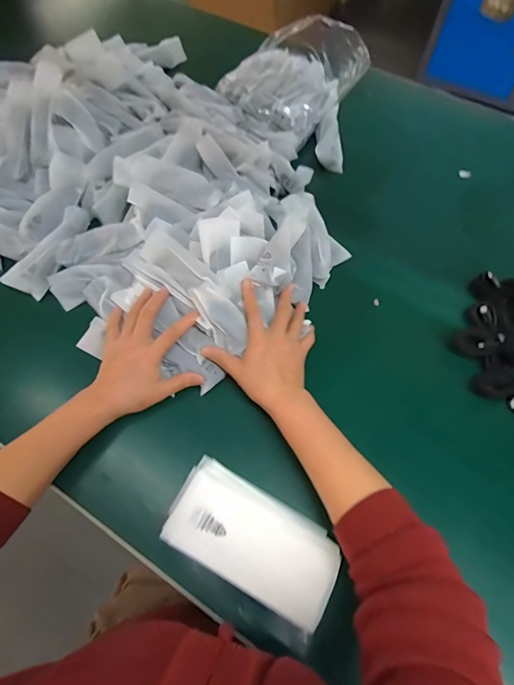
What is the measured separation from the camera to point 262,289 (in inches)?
19.73

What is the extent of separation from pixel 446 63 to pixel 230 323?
212.4 centimetres

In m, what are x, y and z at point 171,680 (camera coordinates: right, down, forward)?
(-0.056, 0.220, 0.250)

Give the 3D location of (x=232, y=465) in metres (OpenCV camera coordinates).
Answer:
(-0.030, 0.148, 0.460)

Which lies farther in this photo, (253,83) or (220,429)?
(253,83)

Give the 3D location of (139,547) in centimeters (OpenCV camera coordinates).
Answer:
(-12.7, 22.2, 41.5)

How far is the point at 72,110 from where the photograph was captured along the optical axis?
0.61 m

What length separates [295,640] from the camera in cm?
37.0

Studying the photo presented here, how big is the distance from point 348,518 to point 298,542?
8.4 cm

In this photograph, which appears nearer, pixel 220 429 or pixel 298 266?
pixel 220 429

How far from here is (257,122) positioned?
0.71m

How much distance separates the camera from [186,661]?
0.871 feet

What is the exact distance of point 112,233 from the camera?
560 millimetres

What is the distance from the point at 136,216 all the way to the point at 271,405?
34.6 cm

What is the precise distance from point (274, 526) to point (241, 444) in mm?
99

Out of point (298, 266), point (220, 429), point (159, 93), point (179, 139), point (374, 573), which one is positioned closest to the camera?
point (374, 573)

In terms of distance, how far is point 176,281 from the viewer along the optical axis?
0.49 m

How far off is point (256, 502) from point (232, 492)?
29 mm

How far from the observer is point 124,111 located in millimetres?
669

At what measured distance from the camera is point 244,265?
0.49 metres

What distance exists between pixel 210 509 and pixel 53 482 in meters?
0.18

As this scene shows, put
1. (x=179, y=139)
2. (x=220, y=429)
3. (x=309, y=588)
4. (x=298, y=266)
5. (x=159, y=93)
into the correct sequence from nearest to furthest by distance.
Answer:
(x=309, y=588) < (x=220, y=429) < (x=298, y=266) < (x=179, y=139) < (x=159, y=93)
